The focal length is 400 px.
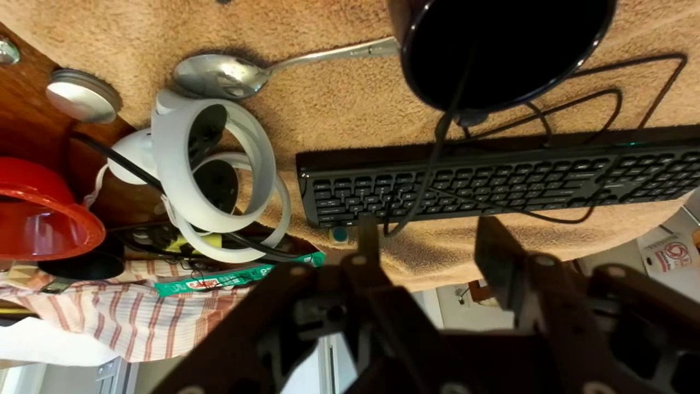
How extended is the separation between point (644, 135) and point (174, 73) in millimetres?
401

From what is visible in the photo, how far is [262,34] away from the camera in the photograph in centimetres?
25.0

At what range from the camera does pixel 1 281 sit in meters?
0.515

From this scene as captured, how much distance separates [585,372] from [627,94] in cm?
33.7

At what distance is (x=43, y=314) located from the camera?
0.600 metres

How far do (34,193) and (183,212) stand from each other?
13.3 centimetres

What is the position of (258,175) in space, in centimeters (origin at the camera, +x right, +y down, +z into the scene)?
(-7.6, -1.9, 32.3)

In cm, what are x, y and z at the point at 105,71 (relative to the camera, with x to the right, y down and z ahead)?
(-16.2, -8.3, 26.2)

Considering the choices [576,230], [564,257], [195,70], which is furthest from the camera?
[564,257]

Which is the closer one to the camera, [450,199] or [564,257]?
[450,199]

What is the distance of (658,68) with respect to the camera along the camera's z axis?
0.308 metres

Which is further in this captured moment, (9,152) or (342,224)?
(342,224)

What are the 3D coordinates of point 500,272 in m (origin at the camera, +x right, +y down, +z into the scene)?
(0.054, 0.027, 0.147)

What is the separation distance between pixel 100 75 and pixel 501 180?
33.7 cm

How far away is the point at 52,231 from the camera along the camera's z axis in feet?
1.260

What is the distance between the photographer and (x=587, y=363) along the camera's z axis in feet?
0.247

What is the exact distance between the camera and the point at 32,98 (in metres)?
0.281

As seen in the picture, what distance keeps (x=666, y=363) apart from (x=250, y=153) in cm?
28.5

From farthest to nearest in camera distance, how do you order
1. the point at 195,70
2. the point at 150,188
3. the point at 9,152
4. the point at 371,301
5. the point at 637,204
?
the point at 637,204
the point at 150,188
the point at 9,152
the point at 195,70
the point at 371,301

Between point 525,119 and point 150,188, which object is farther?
point 150,188

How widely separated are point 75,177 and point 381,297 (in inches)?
14.39

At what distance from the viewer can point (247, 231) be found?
47.1 centimetres

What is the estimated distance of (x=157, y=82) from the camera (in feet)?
0.893
